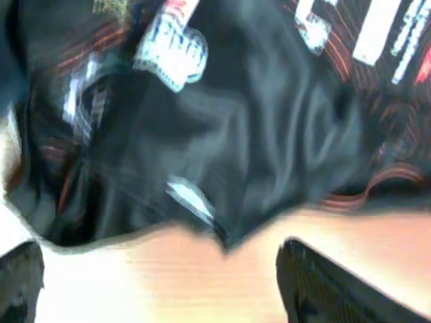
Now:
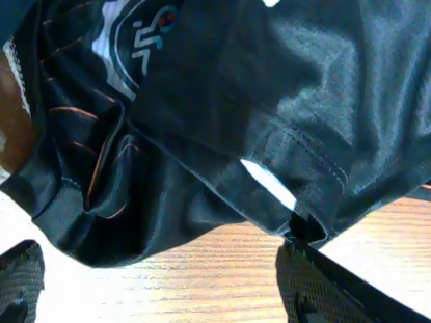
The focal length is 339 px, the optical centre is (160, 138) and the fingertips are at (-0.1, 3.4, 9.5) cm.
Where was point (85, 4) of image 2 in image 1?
[59, 81]
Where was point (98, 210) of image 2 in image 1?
[66, 215]
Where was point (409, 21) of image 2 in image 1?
[289, 86]
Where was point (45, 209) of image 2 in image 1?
[32, 211]
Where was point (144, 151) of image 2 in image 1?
[97, 177]
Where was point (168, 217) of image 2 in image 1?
[112, 220]
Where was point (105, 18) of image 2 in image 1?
[72, 89]
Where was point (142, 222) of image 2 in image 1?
[94, 223]
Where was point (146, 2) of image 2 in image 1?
[100, 78]
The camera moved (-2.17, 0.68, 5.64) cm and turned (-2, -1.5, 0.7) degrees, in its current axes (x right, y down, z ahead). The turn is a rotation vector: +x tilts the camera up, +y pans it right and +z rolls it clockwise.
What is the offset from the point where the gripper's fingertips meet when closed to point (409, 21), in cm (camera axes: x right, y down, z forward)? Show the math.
Match in image 1: (289, 86)
Lens distortion: small
Without the rotation = (289, 86) rotated by (2, 1.5, -0.7) degrees = (299, 72)
Parallax in x = 299 − 409 = -110 px
Pixels from centre = 299 − 160 = 139 px
Depth = (focal length × move right − pixels from centre × move ahead) ÷ parallax = (339 × (-2.17) − 139 × 5.64) ÷ (-110) = (-735.63 − 783.96) ÷ (-110) = -1519.59 ÷ (-110) = 13.8 cm
Right of the camera ≈ 10.3 cm
Down from the camera ≈ -4.8 cm
Offset = (right, down, depth) − fingertips = (10.3, -4.8, 13.8) − (-0.1, 3.4, 9.5) = (10.4, -8.2, 4.3) cm
Between the fingers? no
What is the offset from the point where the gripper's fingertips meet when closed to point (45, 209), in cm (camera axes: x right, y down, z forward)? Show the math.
Match in image 1: (32, 211)
Lens distortion: small
Without the rotation = (32, 211) rotated by (2, 1.5, -0.7) degrees = (44, 200)
Parallax in y = 200 − 209 = -9 px, too small to triangulate
Depth ≈ 10.4 cm
Right of the camera = (x − centre x) × depth ÷ focal length = (45 − 160) × 10.4 ÷ 339 = -3.5 cm
Down from the camera = (y − centre y) × depth ÷ focal length = (209 − 138) × 10.4 ÷ 339 = 2.2 cm
Offset = (right, down, depth) − fingertips = (-3.5, 2.2, 10.4) − (-0.1, 3.4, 9.5) = (-3.4, -1.2, 0.9) cm
Between the fingers? maybe
